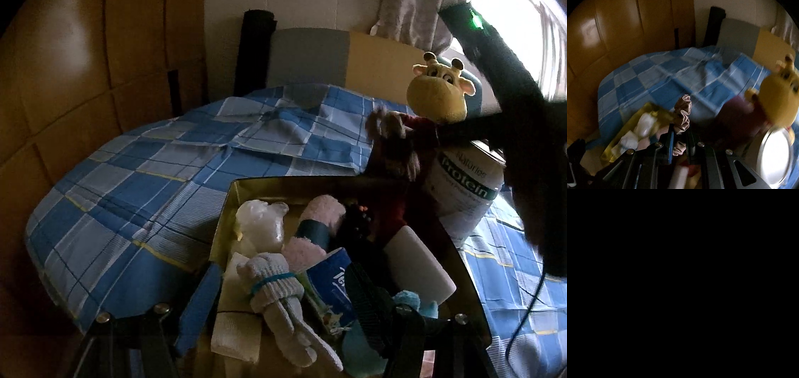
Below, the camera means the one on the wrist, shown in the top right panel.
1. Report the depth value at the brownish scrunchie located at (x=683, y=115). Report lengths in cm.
10.9
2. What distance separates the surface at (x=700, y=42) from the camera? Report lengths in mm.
1158
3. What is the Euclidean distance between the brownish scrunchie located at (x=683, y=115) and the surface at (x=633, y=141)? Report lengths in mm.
186
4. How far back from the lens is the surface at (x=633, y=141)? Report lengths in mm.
196
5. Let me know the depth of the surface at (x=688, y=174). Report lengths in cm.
15.3
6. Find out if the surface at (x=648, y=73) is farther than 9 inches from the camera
Yes.
